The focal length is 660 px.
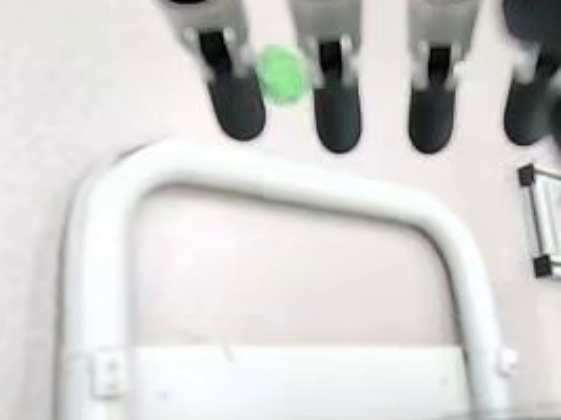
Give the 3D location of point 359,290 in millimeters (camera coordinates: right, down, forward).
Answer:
(95, 96, 799)

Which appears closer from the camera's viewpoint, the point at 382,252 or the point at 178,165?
the point at 178,165

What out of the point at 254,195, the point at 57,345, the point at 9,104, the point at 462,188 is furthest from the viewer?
the point at 462,188

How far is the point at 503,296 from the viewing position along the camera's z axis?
0.97m

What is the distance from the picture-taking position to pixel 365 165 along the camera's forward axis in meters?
0.91

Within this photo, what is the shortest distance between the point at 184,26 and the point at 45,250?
1.687 feet

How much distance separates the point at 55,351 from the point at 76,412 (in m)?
0.08

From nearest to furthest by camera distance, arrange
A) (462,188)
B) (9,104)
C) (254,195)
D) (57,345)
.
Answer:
1. (57,345)
2. (9,104)
3. (254,195)
4. (462,188)

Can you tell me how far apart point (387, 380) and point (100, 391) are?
1.136 ft

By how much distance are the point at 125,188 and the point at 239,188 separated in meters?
0.14

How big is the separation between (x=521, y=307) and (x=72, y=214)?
67.7 cm

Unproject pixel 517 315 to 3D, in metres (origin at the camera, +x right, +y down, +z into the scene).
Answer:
(0.365, 0.159, 0.973)

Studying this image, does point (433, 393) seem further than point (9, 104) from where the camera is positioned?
Yes

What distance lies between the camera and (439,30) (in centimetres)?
15.7

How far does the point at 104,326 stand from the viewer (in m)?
0.56

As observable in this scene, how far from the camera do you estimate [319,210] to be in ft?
2.67

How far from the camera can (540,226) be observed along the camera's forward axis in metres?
1.08

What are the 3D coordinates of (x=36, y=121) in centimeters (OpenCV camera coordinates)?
(-21.1, -7.4, 67.4)

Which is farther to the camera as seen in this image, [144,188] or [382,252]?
[382,252]

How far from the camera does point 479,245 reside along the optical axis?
0.99 meters

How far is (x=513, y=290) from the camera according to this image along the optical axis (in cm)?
99.4

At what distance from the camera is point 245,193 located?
2.481ft

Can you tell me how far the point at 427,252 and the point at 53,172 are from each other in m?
0.47
